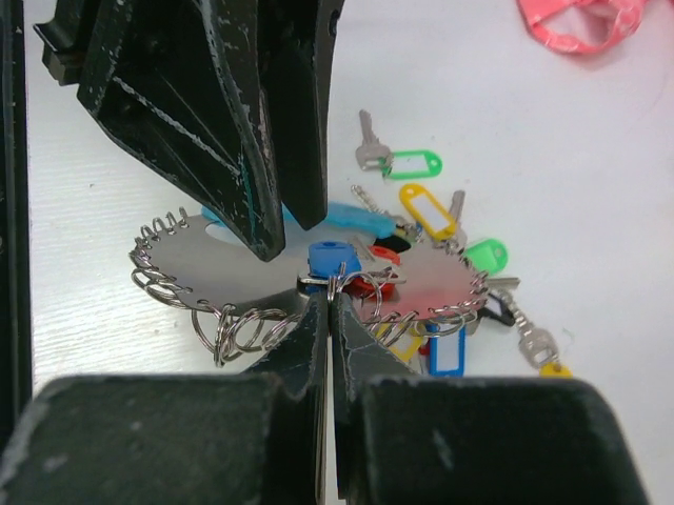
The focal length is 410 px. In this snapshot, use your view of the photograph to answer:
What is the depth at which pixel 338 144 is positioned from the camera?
0.289m

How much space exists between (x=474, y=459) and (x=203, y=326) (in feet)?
0.694

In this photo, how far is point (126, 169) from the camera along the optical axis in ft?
0.823

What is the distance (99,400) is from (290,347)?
2.43 inches

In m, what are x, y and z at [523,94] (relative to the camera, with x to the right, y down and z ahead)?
(0.161, -0.137, 0.350)

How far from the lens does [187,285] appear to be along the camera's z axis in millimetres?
156

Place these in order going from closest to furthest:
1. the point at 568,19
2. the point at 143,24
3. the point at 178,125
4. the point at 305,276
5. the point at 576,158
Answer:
the point at 143,24 → the point at 178,125 → the point at 305,276 → the point at 576,158 → the point at 568,19

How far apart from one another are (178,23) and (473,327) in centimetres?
21.6

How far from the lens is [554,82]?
0.365 meters

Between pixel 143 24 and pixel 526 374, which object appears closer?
pixel 143 24

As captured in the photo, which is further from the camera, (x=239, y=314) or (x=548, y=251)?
(x=548, y=251)

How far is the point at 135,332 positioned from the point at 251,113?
0.485 ft

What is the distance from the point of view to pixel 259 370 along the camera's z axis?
3.11 inches

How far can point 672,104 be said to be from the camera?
1.269 ft

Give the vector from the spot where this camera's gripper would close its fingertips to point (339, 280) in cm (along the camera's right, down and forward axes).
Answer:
(0.3, -0.7, 1.1)

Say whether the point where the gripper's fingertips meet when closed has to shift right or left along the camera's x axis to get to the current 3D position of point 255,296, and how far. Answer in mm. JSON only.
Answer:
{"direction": "left", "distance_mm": 29}

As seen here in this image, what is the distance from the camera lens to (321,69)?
14.9cm

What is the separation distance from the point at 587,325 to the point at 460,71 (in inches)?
8.83

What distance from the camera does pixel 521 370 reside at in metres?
0.251

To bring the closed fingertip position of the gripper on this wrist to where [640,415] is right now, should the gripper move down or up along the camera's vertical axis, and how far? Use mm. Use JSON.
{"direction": "down", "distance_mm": 84}

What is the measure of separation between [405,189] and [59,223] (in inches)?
8.41

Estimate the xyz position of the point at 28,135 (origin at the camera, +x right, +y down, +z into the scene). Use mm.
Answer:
(-187, -72, 247)

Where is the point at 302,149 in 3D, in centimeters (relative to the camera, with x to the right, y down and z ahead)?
(-1.3, -4.1, 16.1)

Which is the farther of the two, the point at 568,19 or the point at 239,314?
the point at 568,19

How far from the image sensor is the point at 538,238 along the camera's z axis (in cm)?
29.3

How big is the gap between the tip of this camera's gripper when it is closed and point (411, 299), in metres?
0.044

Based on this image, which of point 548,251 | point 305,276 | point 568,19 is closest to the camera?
point 305,276
